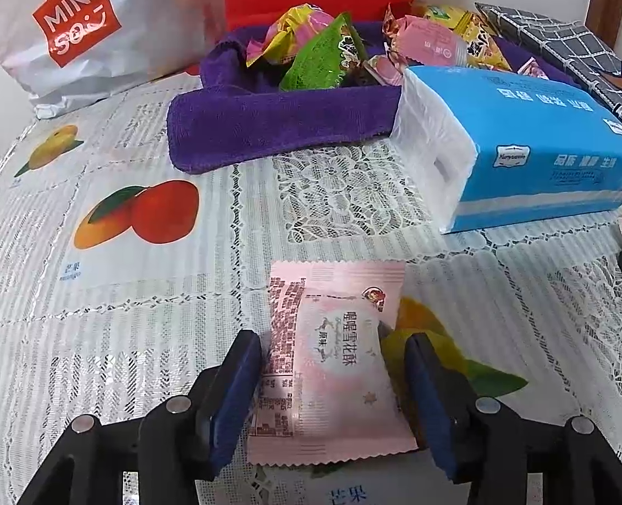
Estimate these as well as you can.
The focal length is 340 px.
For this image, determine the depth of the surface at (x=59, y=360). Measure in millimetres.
The camera is 119 millimeters from the surface at (x=59, y=360).

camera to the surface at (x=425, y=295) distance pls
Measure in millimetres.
Estimated at 137 millimeters.

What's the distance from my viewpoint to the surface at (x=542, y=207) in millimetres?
Its depth is about 151 millimeters.

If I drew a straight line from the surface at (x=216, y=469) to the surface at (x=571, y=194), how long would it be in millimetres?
Around 200 millimeters.

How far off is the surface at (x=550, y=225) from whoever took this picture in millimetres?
The surface at (x=550, y=225) sits about 161 millimeters away.

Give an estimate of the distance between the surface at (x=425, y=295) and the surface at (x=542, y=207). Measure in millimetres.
It comes to 89 millimeters.

